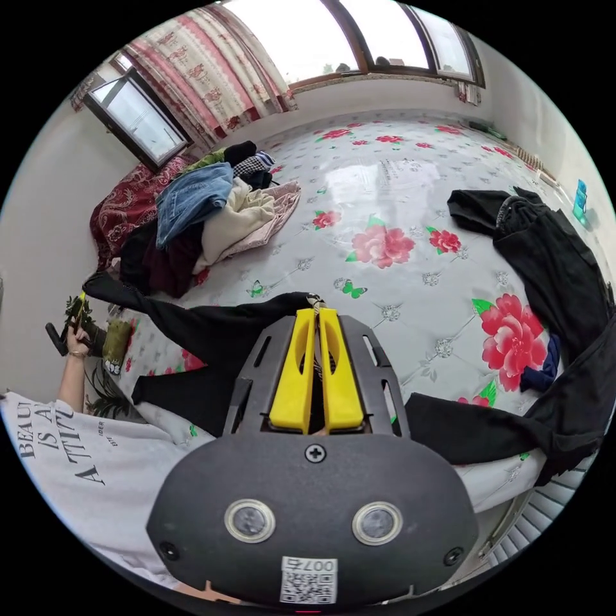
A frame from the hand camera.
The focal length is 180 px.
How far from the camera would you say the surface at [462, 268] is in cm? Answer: approx. 34.8 cm
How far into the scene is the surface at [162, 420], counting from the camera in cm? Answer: approx. 47.6 cm
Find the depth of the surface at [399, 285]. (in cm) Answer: approx. 39.2 cm
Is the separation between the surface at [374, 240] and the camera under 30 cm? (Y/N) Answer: N
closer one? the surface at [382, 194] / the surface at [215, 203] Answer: the surface at [215, 203]
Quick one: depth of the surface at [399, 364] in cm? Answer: approx. 33.0 cm
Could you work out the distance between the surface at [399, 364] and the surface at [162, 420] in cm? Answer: approx. 81.9 cm
